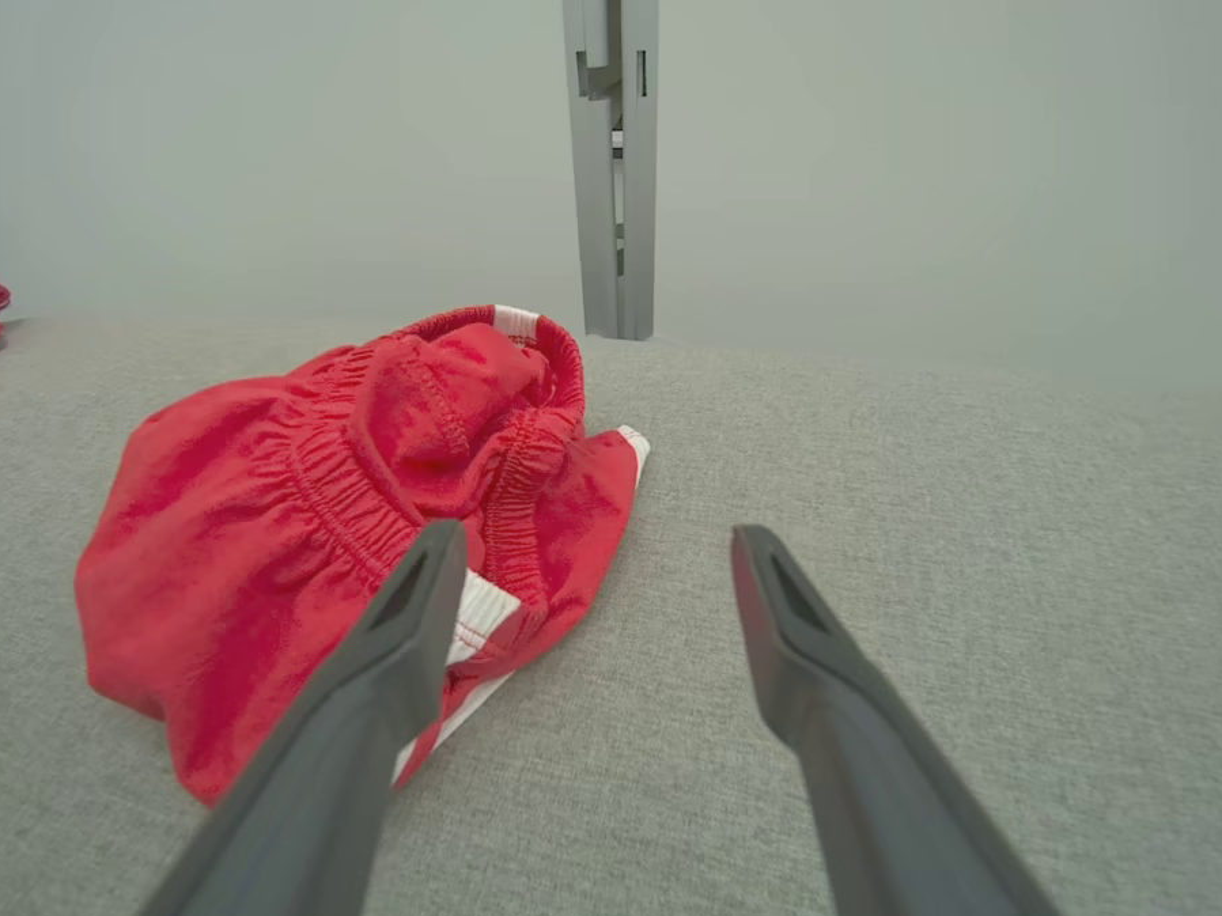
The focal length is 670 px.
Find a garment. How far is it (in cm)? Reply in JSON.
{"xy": [286, 477], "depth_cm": 18.8}
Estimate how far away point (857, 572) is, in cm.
23.0
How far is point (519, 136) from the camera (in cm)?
63.3
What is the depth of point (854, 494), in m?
0.265
